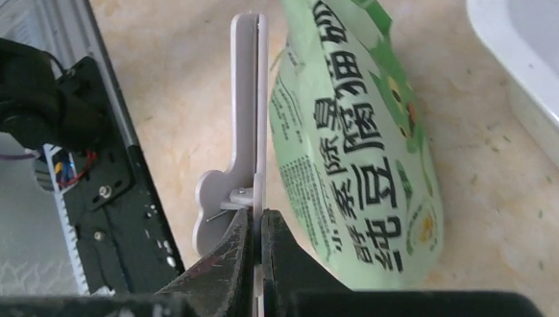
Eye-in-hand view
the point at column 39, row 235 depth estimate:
0.505 metres
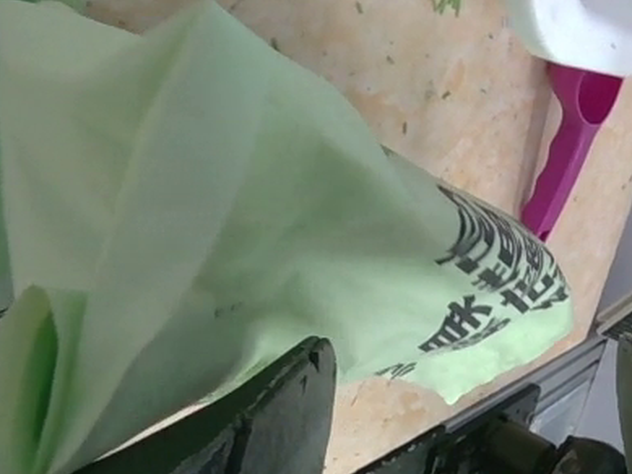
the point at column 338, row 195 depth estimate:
0.133 metres
